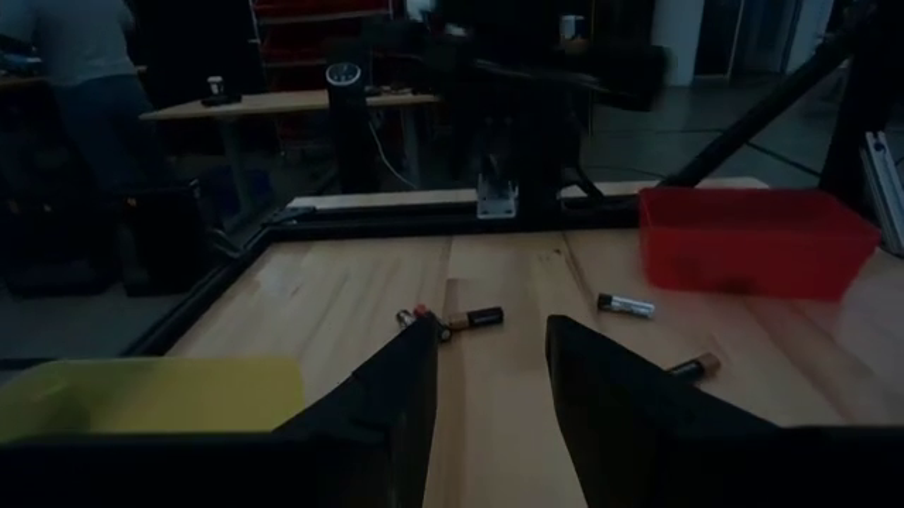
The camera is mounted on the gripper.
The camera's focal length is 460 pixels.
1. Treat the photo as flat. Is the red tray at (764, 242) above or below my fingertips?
In the photo, the red tray at (764, 242) is above the fingertips.
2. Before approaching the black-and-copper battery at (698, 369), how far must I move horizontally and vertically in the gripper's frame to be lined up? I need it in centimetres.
Shift 16.7 centimetres right and 13.4 centimetres down.
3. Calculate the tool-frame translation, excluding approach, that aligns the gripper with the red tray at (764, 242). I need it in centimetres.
You'd move 26.4 centimetres right and 6.8 centimetres down.
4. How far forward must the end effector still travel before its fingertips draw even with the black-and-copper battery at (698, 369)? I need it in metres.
0.189 metres along the approach axis.
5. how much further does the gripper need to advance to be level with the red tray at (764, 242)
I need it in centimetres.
Roughly 28.8 centimetres ahead of the tips.
